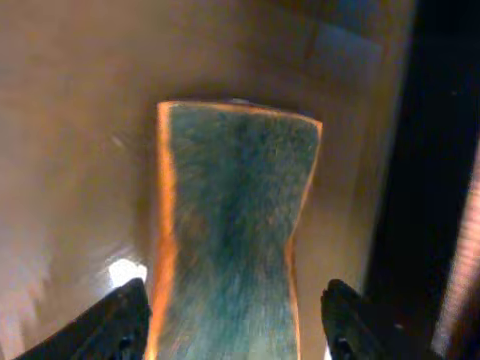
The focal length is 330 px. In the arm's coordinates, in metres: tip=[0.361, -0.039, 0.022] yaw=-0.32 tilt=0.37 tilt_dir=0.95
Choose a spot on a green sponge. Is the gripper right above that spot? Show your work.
Green sponge: pixel (233, 230)
Where the gripper would land: (230, 289)
Gap right in the picture ≈ 0.000 m
Gap up in the picture ≈ 0.018 m
Picture right, in the arm's axes = (cos(yaw), sin(yaw)) = (cos(-0.32), sin(-0.32)) = (0.949, -0.315)
Picture up, in the arm's axes = (-sin(yaw), cos(yaw)) = (0.315, 0.949)
Move = gap right * picture right + gap up * picture up = 0.000 * (0.949, -0.315) + 0.018 * (0.315, 0.949) = (0.006, 0.017) m
New position = tip + move = (0.361, -0.039) + (0.006, 0.017) = (0.367, -0.022) m
Distance to move = sqrt(0.006^2 + 0.017^2) = 0.018 m
Lined up (within 0.02 m)? 0.018 < 0.02, so yes
